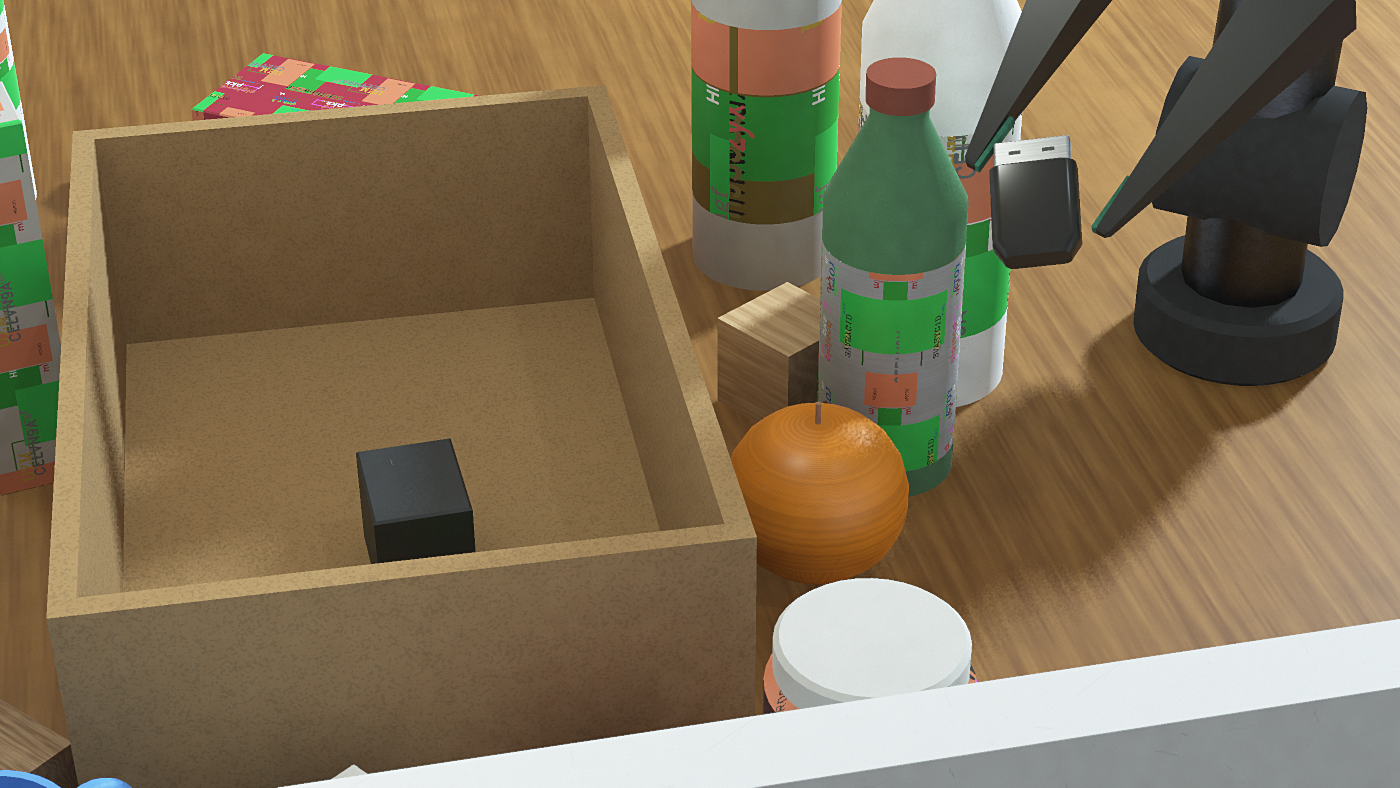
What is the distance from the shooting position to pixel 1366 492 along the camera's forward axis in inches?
45.60

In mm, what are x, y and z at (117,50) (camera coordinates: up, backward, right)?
(214, -1551, -362)

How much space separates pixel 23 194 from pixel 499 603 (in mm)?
317

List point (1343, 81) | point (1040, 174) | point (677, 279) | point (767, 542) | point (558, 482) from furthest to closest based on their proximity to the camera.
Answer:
point (1343, 81) > point (677, 279) > point (558, 482) > point (767, 542) > point (1040, 174)

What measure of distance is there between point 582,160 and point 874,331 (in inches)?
8.65

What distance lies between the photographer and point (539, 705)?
0.959 metres

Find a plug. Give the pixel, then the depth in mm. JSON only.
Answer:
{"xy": [1035, 202], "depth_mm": 880}

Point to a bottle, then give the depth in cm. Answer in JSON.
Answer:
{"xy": [895, 273], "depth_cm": 108.8}

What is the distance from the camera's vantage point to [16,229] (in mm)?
1094

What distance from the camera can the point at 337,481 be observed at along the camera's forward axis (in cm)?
116.4

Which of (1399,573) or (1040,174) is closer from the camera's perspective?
(1040,174)

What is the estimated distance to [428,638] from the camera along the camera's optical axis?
931mm

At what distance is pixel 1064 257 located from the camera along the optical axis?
2.876 ft

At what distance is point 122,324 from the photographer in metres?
1.251

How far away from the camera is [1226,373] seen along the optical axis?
1.226 meters

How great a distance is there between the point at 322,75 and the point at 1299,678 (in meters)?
0.948

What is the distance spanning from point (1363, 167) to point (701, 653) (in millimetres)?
636

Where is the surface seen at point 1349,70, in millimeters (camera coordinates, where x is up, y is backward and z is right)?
(197, -1521, 396)

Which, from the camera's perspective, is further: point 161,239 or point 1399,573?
point 161,239
